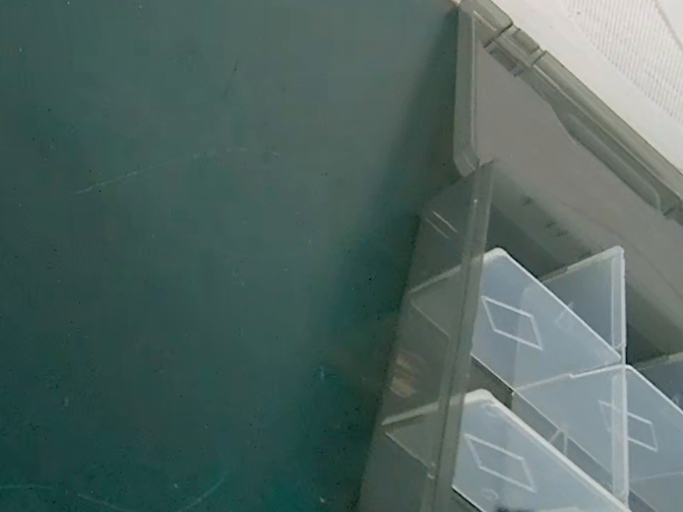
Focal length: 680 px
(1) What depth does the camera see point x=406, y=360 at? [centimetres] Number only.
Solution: 31.2
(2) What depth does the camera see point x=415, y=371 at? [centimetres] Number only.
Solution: 30.3
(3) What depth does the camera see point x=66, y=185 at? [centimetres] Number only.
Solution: 24.4
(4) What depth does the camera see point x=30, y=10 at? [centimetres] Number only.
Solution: 26.0
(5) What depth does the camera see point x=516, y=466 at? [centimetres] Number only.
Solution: 29.2
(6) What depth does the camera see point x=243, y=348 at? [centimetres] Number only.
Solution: 27.5
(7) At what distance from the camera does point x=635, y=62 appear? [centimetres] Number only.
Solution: 54.2
